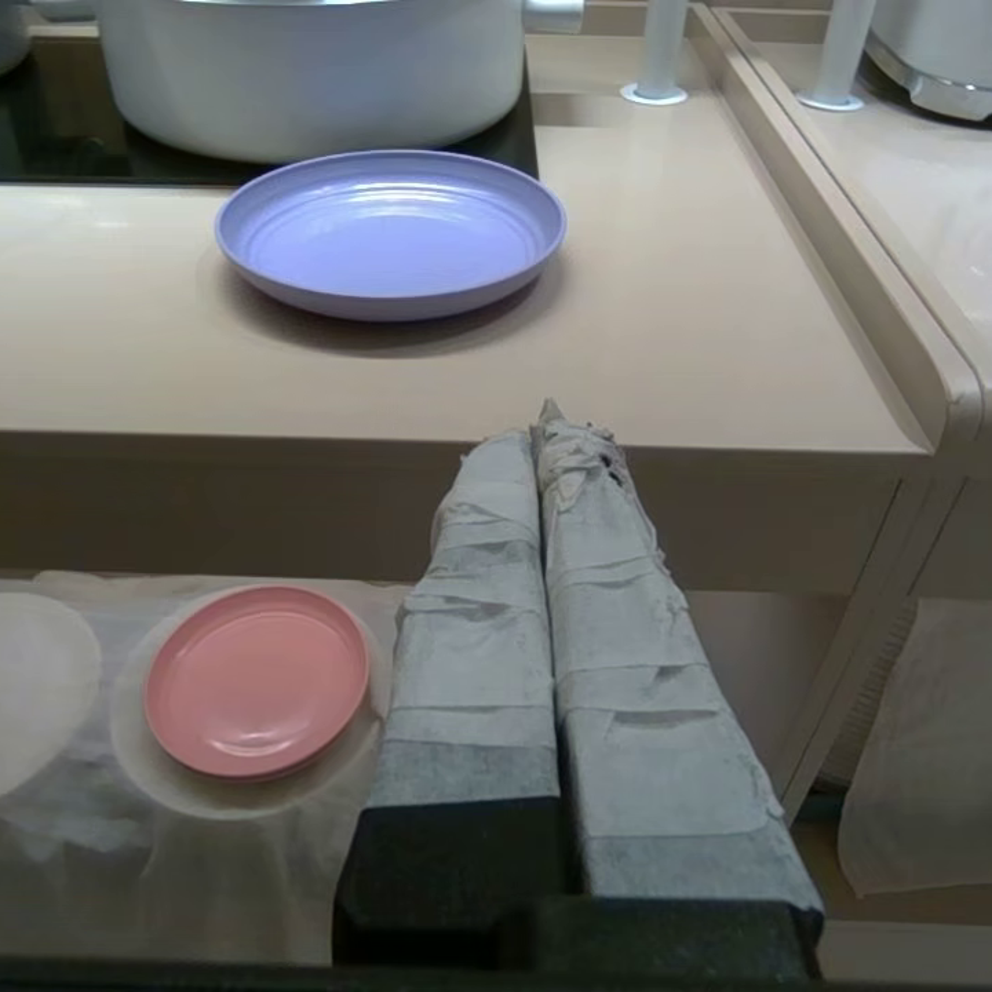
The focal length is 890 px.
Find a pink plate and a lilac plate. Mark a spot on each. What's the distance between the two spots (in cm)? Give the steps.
Pink plate: pixel (259, 666), depth ≈ 78.1 cm
Lilac plate: pixel (376, 236), depth ≈ 52.7 cm
Offset in the image plane ≈ 33.0 cm
Depth offset = 78.1 − 52.7 = 25.4 cm
Distance = √(offset in the image plane² + depth offset²) = √(33.0² + 25.4²) = 41.6 cm
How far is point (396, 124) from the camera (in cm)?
58.4
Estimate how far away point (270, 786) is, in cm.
70.9
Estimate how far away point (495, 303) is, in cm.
47.2
